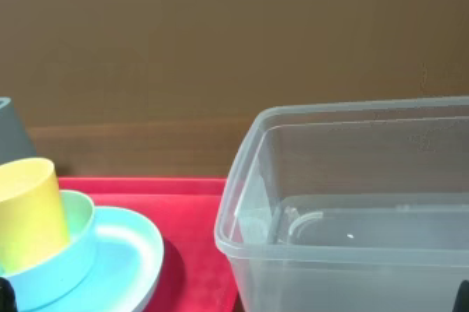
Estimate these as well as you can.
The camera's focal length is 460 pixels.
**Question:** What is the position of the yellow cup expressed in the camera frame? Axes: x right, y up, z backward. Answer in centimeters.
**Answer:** (-16.5, -4.8, -33.2)

